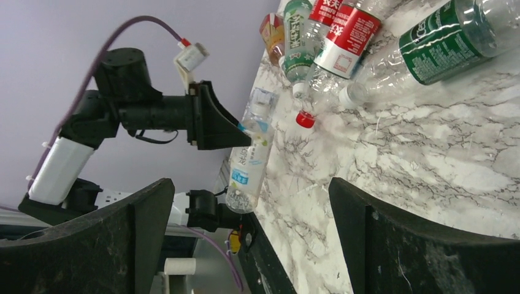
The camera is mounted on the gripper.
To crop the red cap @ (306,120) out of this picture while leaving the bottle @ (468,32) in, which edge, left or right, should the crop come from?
left

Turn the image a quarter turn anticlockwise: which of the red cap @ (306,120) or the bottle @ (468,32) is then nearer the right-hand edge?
the red cap

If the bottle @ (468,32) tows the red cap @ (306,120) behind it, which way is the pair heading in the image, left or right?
right

